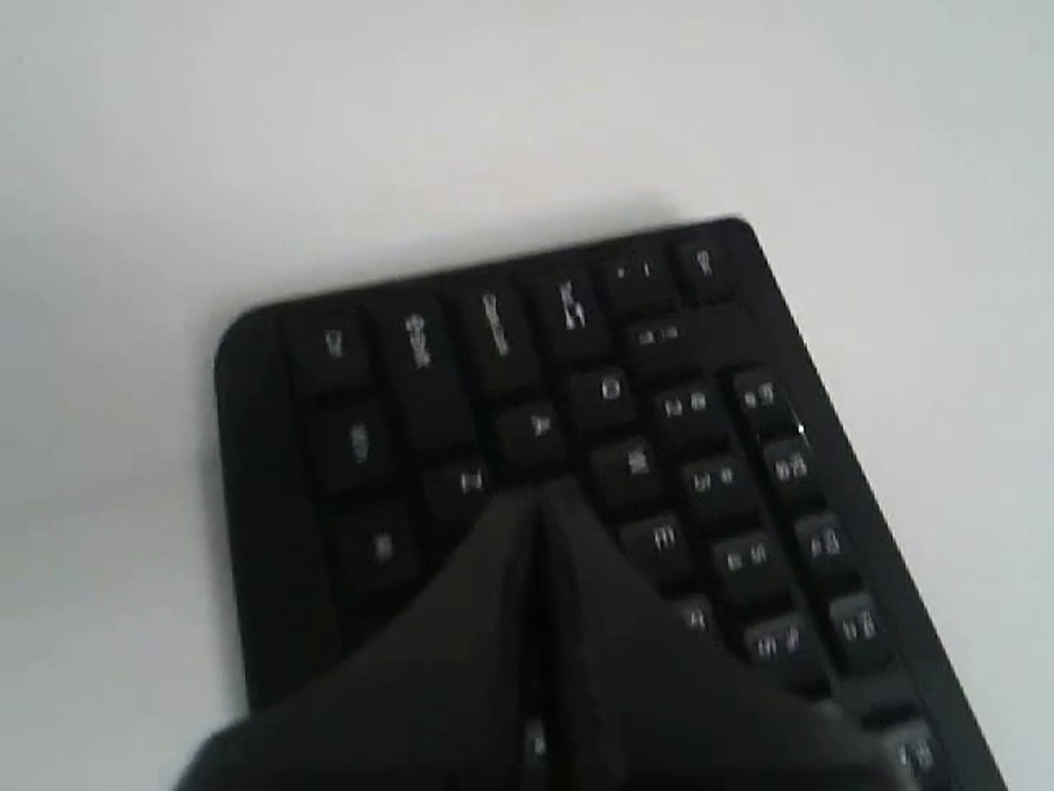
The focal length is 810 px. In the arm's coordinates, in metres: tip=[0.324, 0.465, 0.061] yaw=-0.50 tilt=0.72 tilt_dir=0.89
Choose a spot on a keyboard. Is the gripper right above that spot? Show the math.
Keyboard: at (638, 363)
Where the gripper would land: (479, 613)
Offset right in the image ≈ 0.035 m
Offset up in the image ≈ 0.058 m
Image right, in the arm's axes = (cos(yaw), sin(yaw)) = (cos(-0.50), sin(-0.50)) = (0.878, -0.479)
Image up, in the arm's axes = (-sin(yaw), cos(yaw)) = (0.479, 0.878)
Move = offset right × image right + offset up × image up = 0.035 × (0.878, -0.479) + 0.058 × (0.479, 0.878) = (0.059, 0.034) m
Target = tip + move = (0.324, 0.465) + (0.059, 0.034) = (0.383, 0.499) m
Distance to move = √(0.059² + 0.034²) = 0.068 m
Lined up (within 0.02 m)? 0.068 ≥ 0.02, so no
